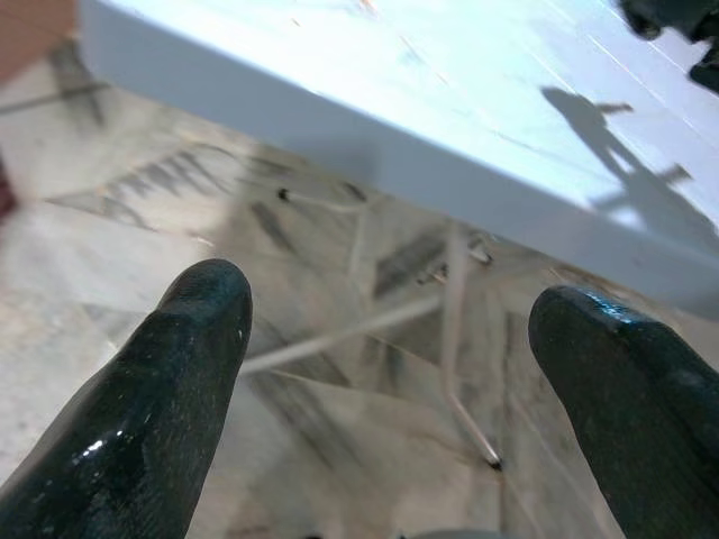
From the lens, the point at (166, 227) is about 998 mm away.
Checking the point at (579, 355) against the point at (154, 357), the farther from the camera turns out to be the point at (579, 355).
The range from the camera to the point at (145, 193) is 1026 mm.
